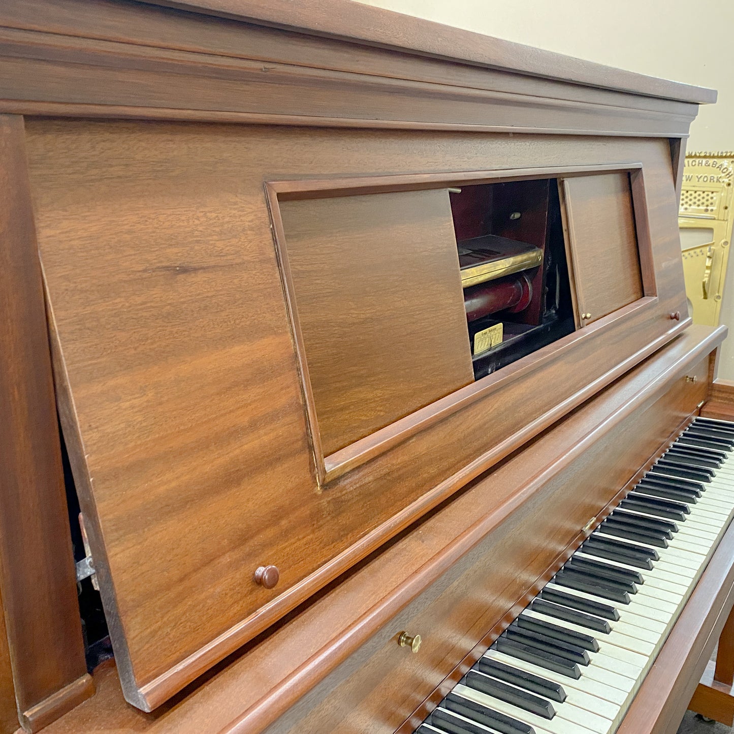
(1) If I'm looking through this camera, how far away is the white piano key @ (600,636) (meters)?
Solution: 1.027 m
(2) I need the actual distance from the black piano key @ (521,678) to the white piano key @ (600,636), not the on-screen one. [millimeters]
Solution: 116 mm
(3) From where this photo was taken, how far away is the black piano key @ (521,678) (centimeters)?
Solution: 95.3 cm
